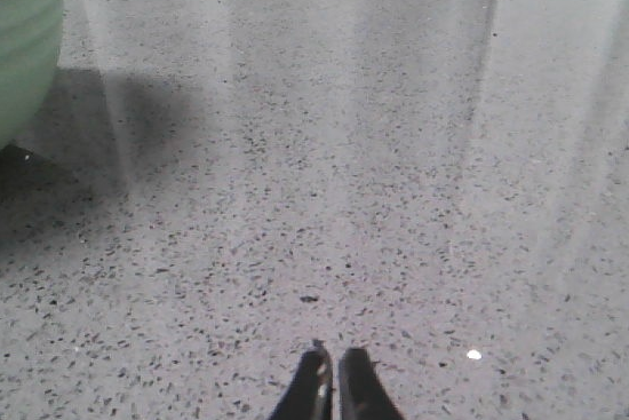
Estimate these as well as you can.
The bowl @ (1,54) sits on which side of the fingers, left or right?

left

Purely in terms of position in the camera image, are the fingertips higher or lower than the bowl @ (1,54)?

In the camera image, the fingertips appear lower than the bowl @ (1,54).

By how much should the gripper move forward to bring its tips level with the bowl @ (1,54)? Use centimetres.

10.2 cm ahead.

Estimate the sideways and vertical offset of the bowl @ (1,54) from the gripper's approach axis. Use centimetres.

It's 11.0 cm left and 6.2 cm up in the gripper's frame.

